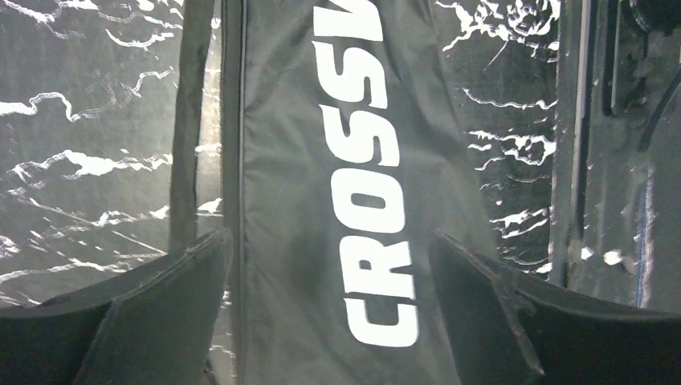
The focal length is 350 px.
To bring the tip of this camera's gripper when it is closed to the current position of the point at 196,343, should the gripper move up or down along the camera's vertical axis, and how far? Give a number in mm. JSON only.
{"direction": "down", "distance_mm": 31}

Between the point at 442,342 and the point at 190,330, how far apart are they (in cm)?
23.9

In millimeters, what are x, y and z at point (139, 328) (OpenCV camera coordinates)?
(-46, 31, 81)

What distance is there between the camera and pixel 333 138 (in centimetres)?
25.8

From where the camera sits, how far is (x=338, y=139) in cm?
25.8

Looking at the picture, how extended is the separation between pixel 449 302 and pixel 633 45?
1.068 feet

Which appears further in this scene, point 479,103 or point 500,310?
point 479,103

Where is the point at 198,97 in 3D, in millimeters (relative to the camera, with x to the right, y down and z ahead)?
(-92, -68, 237)

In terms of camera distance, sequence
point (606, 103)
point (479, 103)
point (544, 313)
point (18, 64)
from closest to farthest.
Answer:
point (544, 313)
point (18, 64)
point (479, 103)
point (606, 103)

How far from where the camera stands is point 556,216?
30.4 cm

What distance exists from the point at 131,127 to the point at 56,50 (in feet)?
0.209

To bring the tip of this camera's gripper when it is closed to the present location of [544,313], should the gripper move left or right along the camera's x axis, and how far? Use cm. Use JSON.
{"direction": "right", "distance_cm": 4.4}

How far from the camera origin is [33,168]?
222mm

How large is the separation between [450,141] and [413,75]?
0.059 m

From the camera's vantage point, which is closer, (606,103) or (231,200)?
(231,200)

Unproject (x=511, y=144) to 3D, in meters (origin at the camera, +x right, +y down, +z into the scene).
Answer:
(0.148, -0.043, 0.287)

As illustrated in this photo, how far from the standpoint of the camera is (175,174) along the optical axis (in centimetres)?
23.9

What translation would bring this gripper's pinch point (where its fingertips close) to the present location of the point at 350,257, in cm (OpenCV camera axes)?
(1.5, 3.0, 11.9)

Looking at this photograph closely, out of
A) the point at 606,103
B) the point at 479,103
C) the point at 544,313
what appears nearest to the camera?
the point at 544,313

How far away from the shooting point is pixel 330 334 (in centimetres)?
27.1

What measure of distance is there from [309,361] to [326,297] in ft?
0.170

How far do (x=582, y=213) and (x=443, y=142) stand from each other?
0.509ft

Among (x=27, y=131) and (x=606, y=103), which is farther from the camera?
(x=606, y=103)

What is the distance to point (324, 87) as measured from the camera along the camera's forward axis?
0.253 m

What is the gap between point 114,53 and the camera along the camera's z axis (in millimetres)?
225

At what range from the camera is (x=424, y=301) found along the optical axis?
283 millimetres

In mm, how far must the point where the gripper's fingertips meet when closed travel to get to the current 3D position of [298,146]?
119
